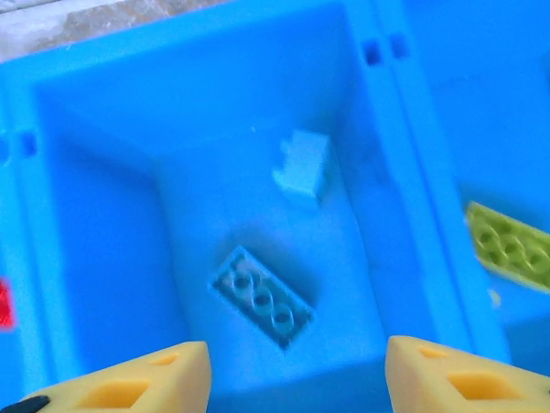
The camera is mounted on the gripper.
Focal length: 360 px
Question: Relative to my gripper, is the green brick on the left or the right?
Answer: Should be right.

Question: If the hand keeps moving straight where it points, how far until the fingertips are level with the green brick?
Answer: 12.2 cm or so.

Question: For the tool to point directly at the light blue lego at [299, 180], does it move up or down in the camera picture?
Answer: Up in the wrist-cam view.

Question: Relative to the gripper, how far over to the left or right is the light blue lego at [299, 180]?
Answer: 0.2 cm right or so.

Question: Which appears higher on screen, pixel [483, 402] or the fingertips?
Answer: The fingertips are higher in the picture.

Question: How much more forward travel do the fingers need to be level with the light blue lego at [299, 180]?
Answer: Approx. 10.4 cm.

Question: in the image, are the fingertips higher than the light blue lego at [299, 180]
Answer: No.

